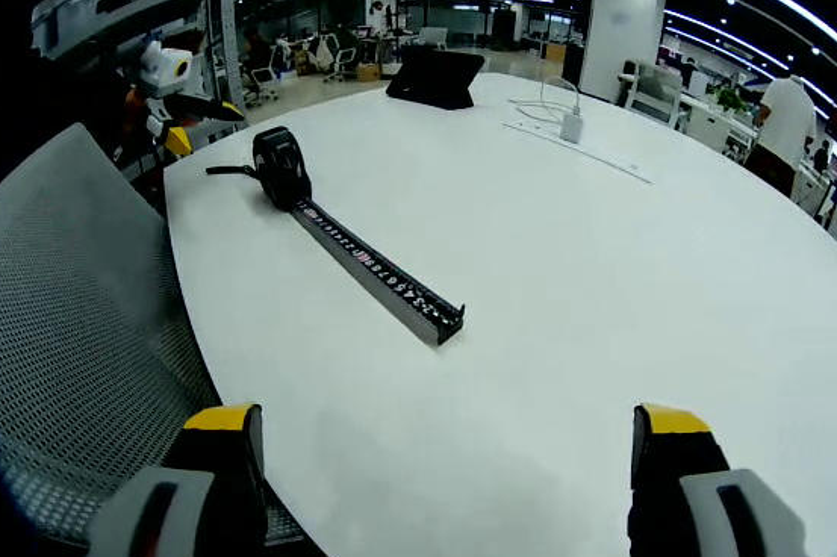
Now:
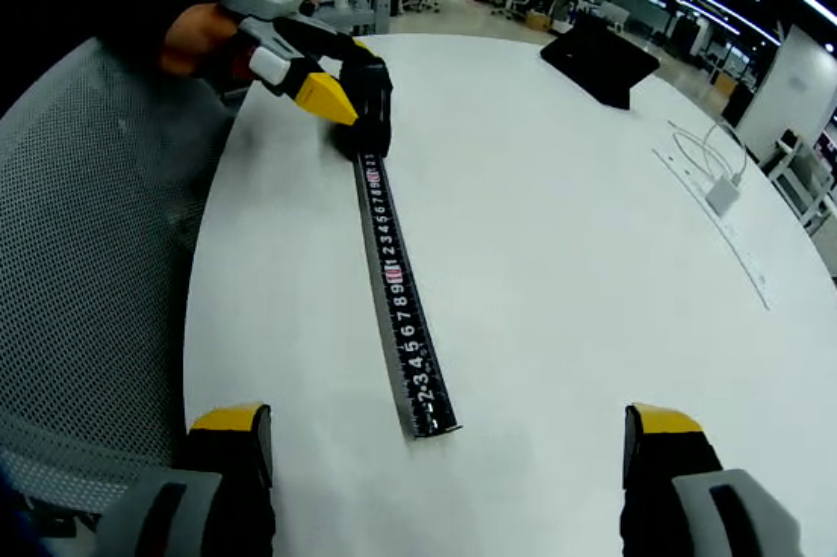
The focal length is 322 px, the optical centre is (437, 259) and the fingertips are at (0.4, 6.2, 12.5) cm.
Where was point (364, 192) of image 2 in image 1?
[310, 223]
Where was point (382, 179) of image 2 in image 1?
[318, 211]
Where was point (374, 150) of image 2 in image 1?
[301, 197]
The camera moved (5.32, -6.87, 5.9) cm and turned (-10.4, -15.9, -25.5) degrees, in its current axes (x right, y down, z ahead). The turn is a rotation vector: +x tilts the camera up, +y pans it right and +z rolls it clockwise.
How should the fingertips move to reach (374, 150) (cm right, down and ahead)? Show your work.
Match in image 1: (301, 197)
Lens distortion: too large to triangulate
Estimated depth ≈ 27.2 cm
Right of the camera ≈ -5.7 cm
Down from the camera ≈ -9.7 cm
Offset = (right, down, depth) - fingertips = (-5.7, -9.7, 27.2) - (0.4, 6.2, 12.5) = (-6.1, -15.9, 14.7) cm
Between the fingers? no
